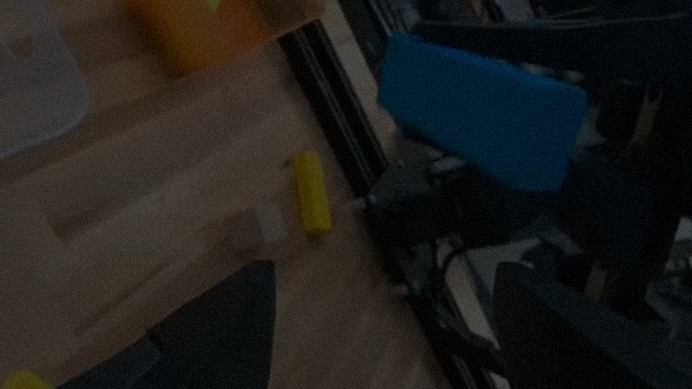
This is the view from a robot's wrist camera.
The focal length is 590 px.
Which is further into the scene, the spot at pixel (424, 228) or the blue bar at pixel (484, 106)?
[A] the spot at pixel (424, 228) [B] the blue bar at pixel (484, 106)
A
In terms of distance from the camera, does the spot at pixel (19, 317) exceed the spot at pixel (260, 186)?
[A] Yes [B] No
B
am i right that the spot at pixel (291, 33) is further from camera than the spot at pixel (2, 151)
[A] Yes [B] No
A
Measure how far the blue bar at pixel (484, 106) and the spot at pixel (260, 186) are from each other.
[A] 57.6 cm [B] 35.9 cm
B
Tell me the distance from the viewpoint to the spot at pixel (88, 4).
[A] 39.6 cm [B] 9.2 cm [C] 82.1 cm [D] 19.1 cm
A
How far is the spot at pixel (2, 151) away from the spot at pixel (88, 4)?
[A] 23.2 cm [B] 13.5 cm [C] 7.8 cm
B
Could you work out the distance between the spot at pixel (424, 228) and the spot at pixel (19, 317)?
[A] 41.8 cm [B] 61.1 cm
A
